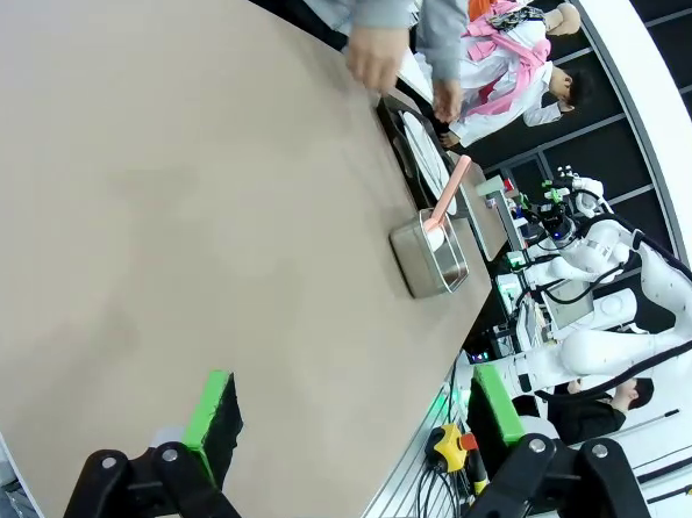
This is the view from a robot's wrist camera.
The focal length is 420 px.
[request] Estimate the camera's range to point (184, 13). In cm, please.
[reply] Roughly 36.1 centimetres.
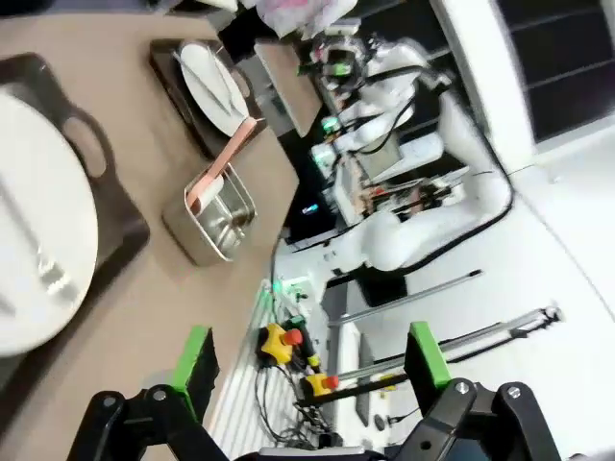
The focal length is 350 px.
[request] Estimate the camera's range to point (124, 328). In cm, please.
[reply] Roughly 34.2 centimetres.
